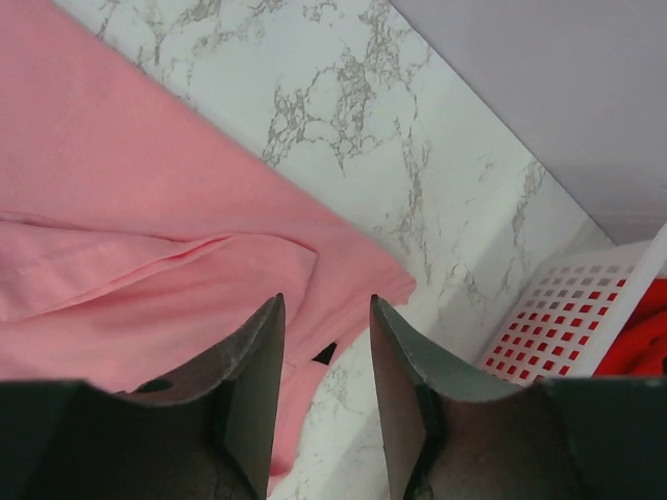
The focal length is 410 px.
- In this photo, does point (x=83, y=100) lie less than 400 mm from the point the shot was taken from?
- Yes
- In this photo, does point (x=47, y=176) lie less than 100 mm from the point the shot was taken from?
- No
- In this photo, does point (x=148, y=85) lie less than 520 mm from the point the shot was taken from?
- Yes
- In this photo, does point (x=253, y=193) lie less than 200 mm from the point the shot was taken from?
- No
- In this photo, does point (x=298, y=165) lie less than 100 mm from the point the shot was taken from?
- No
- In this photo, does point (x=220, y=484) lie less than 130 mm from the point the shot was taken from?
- Yes
